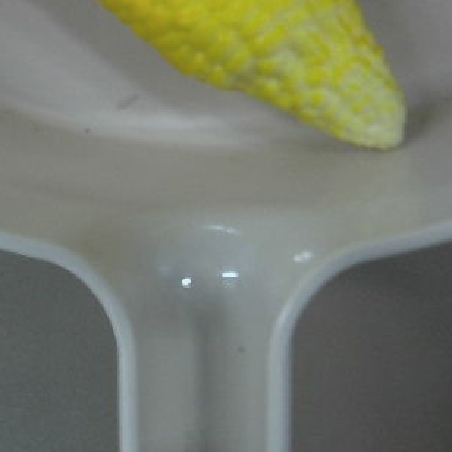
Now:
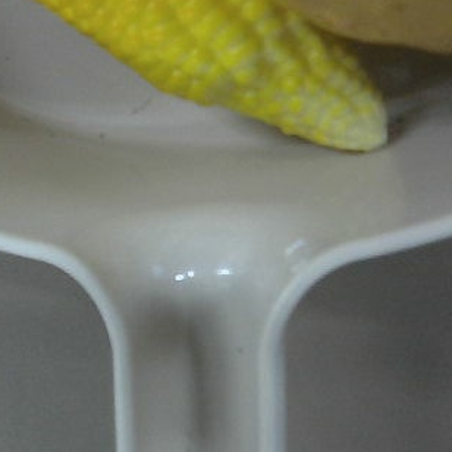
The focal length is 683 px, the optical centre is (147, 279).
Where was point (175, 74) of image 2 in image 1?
moved
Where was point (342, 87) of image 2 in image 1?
moved
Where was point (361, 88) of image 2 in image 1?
moved
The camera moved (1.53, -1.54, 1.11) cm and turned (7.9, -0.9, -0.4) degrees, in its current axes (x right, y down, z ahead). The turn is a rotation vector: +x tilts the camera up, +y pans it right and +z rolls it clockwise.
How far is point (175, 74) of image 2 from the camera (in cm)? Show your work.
Same point in image 1: it moved, so can't triangulate
Depth by eye ≈ 13.5 cm
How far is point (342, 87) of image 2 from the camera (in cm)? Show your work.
Same point in image 1: it moved, so can't triangulate
Depth by eye ≈ 13.5 cm
